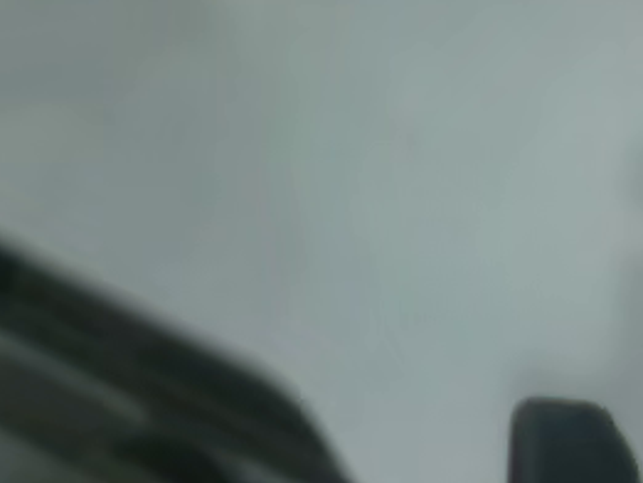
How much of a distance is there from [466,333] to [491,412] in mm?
24

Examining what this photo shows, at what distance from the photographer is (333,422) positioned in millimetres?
467

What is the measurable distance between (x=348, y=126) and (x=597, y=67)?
0.252 ft

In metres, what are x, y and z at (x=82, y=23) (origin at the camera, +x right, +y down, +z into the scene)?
(-0.077, -0.071, 0.479)

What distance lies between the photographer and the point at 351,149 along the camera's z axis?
46.3cm

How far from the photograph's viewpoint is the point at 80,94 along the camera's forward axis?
480 millimetres

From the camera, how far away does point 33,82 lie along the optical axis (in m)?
0.482

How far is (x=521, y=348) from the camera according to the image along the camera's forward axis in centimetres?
45.5

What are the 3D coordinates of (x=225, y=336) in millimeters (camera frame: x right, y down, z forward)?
(-30, 30, 472)

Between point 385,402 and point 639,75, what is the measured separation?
124mm

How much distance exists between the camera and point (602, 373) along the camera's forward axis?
45.1 cm

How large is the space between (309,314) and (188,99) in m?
0.078

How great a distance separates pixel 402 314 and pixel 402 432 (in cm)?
3.6

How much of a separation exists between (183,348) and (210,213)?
0.044 metres

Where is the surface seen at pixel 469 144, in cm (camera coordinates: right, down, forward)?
(4.5, -3.0, 45.6)

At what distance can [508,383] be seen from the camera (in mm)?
456

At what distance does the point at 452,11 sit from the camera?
456 millimetres

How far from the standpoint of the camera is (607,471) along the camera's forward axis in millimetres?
112
